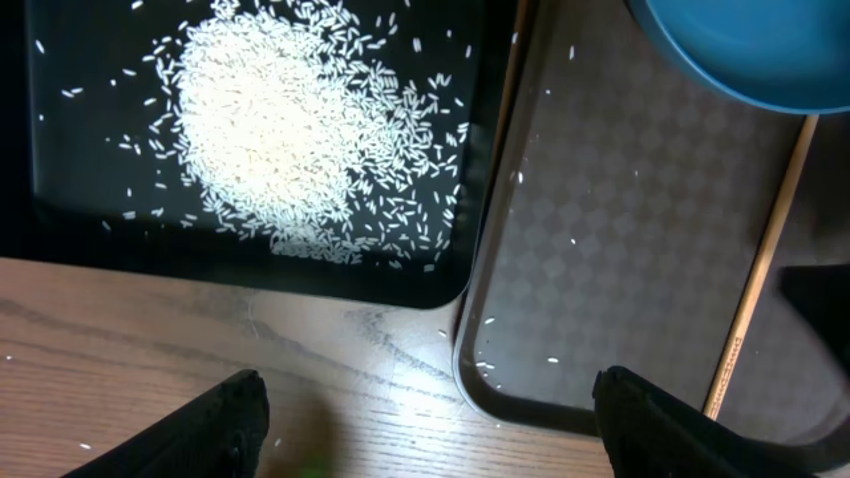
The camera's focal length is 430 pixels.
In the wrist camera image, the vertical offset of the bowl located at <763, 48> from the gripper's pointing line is 63 mm up.
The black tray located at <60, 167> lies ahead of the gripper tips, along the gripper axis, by 171 mm.
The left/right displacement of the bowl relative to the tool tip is 193 mm to the right.
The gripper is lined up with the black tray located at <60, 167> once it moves 214 mm to the left and 0 mm up.
